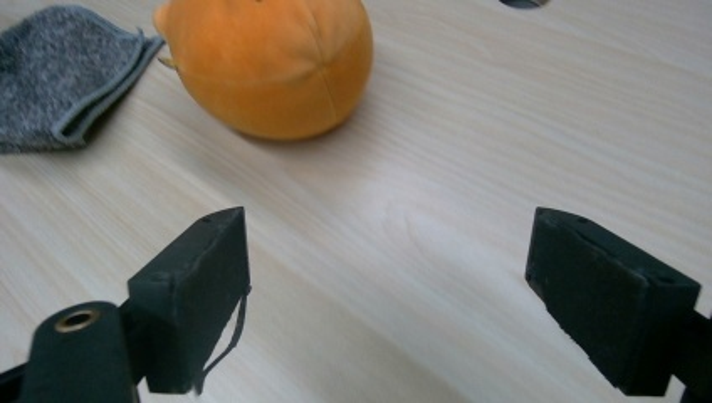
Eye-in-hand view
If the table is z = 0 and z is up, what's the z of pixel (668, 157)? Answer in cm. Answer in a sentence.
Its height is 0.0 centimeters.
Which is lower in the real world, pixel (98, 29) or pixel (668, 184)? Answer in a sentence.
It's pixel (668, 184).
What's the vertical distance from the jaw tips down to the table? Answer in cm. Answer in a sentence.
The drop is 10.0 centimeters.
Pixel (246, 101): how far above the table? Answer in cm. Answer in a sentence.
Its height is 5.8 centimeters.
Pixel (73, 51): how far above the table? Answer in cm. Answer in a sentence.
Its height is 2.8 centimeters.
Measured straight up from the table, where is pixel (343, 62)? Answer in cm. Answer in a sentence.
Its height is 6.6 centimeters.
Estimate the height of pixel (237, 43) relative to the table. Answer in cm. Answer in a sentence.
Its height is 8.4 centimeters.
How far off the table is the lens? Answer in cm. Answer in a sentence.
The camera is at 20.2 centimeters.
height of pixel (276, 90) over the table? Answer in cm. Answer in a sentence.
It's 6.4 centimeters up.
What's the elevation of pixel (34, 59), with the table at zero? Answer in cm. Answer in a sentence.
It's 3.3 centimeters up.
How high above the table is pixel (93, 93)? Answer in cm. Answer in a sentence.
It's 2.5 centimeters up.
